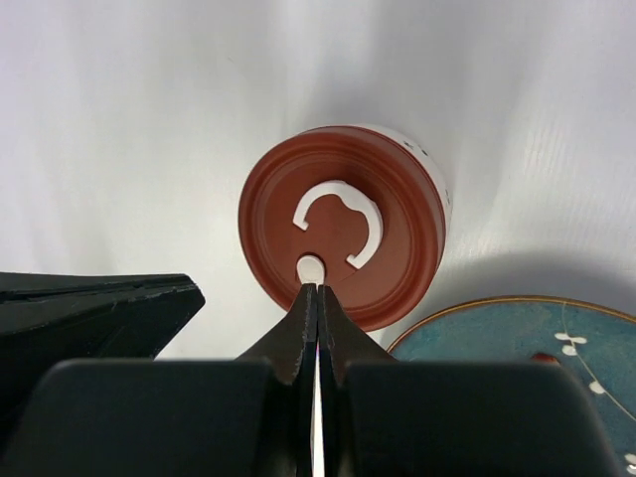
> Camera-to-pixel [73, 261] range, in mm? Digits only.
415
> What's the distance from my viewpoint to pixel [73, 183], in mm? Digits only.
372
> Estimate how far pixel [73, 261] lies from pixel [621, 330] in the physical scene. I need it in mm. Digits only.
476
> Of the two, pixel [621, 330] and pixel [56, 115], which one is farther back?
pixel [56, 115]
